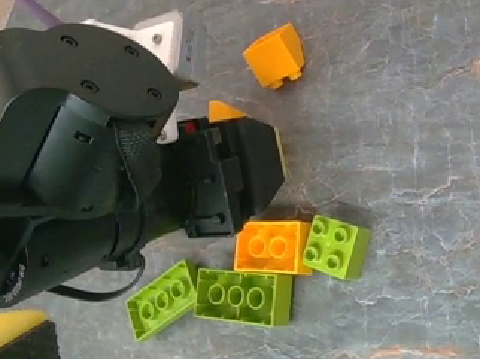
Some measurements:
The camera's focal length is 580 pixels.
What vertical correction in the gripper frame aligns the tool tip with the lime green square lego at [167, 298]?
Down 22.3 cm
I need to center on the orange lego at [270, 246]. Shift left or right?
Left
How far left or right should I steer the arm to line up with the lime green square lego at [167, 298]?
Left 10.3 cm
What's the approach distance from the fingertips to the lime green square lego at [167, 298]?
Approx. 24.7 cm
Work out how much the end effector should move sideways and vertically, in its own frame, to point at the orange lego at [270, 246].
Left 2.6 cm, down 16.1 cm
